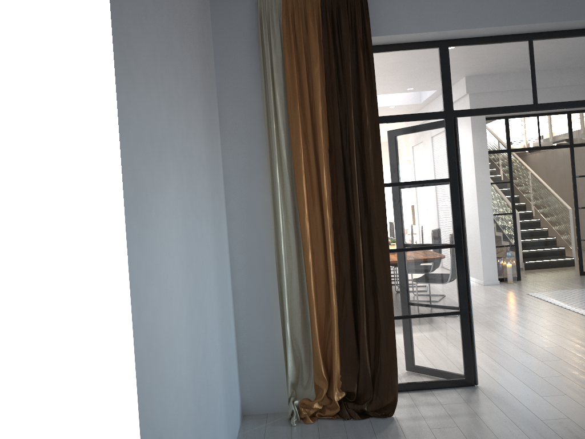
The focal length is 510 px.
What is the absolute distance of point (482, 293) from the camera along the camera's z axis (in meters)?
7.48

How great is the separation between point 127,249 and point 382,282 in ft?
7.72

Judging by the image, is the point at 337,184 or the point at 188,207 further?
the point at 337,184

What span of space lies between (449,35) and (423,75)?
339 mm

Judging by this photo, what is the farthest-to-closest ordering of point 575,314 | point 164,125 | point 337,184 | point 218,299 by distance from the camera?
point 575,314 → point 337,184 → point 218,299 → point 164,125

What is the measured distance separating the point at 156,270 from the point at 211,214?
1.27m

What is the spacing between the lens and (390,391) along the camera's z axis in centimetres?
349

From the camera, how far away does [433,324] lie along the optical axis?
155 inches

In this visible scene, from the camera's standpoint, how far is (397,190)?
3.95 meters

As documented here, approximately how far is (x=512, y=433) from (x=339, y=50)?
9.11ft

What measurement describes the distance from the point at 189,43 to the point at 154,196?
129cm

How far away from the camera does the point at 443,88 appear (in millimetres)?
3936

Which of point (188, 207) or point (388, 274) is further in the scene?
point (388, 274)

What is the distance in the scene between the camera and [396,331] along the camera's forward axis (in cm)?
395

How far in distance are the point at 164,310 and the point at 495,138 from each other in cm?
763

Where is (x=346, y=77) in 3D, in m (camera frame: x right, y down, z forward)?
(0.38, -0.92, 3.60)

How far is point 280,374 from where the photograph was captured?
373 centimetres

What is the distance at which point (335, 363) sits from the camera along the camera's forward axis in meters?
3.54

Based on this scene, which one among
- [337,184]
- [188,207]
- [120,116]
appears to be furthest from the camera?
[337,184]

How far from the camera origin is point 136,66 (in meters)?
1.75

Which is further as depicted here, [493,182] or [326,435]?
[493,182]

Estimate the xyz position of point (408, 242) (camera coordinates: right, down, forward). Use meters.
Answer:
(0.90, 0.28, 3.95)

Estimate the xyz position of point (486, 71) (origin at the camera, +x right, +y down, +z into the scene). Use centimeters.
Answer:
(151, -105, 394)
